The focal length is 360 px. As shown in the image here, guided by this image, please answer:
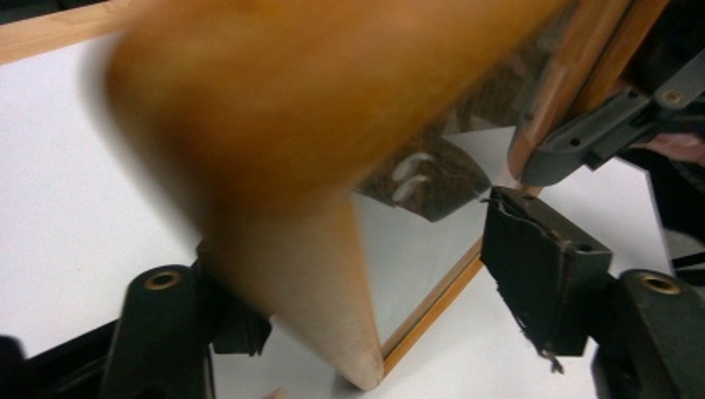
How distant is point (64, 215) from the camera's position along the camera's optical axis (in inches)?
7.37

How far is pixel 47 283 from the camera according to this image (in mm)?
163

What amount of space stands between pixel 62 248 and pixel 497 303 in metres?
0.24

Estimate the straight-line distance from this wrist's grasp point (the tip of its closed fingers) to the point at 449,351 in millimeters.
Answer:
110

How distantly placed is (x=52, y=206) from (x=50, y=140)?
57mm

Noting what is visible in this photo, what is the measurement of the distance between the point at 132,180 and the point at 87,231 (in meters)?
0.04

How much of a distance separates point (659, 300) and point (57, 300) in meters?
0.21

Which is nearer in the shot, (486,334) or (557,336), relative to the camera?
(557,336)

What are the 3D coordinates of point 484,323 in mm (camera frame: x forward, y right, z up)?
(203, 75, -70)

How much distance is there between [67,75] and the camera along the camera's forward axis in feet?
0.87

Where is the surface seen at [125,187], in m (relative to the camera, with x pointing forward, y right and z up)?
(0.209, -0.132, 0.008)

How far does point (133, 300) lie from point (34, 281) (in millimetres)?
147

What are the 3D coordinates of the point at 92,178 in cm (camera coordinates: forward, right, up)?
(20.7, -15.1, 1.2)

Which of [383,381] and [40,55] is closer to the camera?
[383,381]

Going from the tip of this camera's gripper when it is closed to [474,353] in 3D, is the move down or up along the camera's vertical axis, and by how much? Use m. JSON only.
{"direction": "down", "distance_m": 0.074}

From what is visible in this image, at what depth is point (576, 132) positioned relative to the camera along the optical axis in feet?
0.33

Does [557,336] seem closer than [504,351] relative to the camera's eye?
Yes

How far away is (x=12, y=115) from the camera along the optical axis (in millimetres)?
226

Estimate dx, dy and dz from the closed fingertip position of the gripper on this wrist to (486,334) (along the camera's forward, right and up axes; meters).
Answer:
(0.085, 0.064, -0.067)

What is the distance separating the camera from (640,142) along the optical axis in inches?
5.21

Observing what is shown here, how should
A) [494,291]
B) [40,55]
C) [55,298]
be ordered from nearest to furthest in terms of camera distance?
[55,298] → [494,291] → [40,55]

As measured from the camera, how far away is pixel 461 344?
191mm

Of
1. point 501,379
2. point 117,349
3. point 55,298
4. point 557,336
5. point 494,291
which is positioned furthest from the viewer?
point 494,291

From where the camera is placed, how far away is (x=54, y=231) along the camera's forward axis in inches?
7.09

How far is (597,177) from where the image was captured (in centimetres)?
34.4

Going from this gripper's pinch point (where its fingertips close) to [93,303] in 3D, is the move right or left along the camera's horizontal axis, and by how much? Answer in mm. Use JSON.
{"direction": "left", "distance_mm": 127}

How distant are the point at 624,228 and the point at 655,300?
0.29 metres
